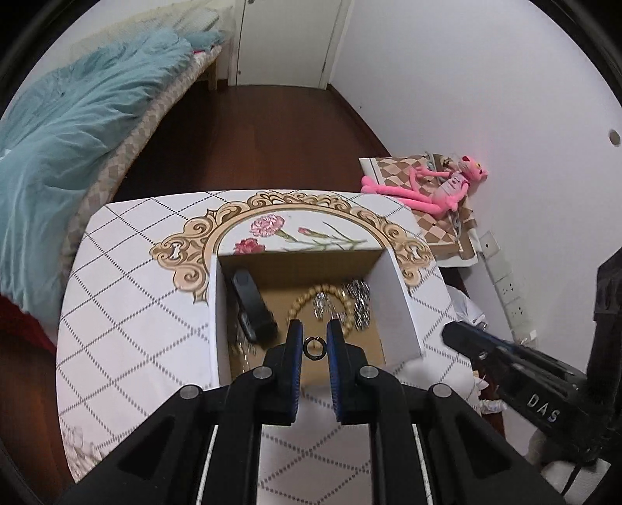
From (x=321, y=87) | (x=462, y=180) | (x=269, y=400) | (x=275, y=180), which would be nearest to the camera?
(x=269, y=400)

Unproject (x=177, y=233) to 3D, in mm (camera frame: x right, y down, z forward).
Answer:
(-183, -41, 285)

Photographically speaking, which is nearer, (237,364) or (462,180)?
(237,364)

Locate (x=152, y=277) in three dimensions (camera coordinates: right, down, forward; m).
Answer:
(-0.197, 0.016, 0.247)

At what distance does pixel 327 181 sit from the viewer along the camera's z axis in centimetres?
109.4

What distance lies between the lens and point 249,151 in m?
1.11

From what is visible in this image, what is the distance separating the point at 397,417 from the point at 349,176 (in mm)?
1221

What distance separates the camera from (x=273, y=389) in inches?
2.79

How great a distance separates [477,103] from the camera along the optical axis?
22.75 inches

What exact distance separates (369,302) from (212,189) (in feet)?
2.94

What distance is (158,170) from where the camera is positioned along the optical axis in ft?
3.06

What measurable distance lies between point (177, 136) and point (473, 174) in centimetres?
150.2

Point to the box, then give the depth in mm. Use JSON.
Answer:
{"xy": [393, 295], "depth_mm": 238}

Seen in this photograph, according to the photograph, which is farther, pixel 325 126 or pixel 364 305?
pixel 325 126

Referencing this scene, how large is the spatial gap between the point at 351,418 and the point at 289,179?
42.69 inches

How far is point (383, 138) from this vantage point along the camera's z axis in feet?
4.13

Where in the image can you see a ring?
(314, 349)

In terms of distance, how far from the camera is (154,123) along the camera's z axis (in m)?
0.49

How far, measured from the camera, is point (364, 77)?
1.29 meters
